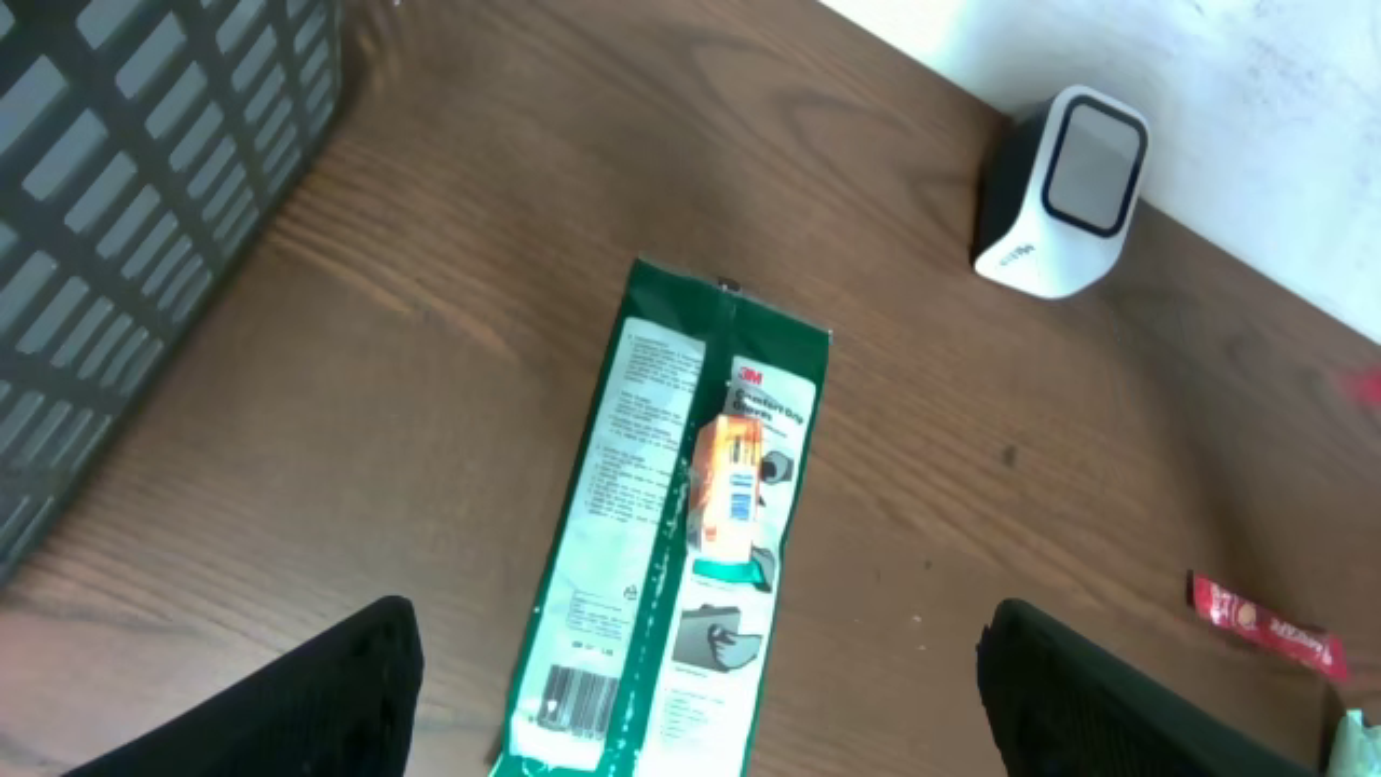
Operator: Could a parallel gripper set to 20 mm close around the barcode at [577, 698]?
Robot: No
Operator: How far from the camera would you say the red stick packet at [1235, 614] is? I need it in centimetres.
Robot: Around 52.9 cm.
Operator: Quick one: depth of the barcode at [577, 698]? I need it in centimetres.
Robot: 35.7 cm, roughly.
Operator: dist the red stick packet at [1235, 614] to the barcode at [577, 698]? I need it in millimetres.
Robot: Somewhere around 503 mm.
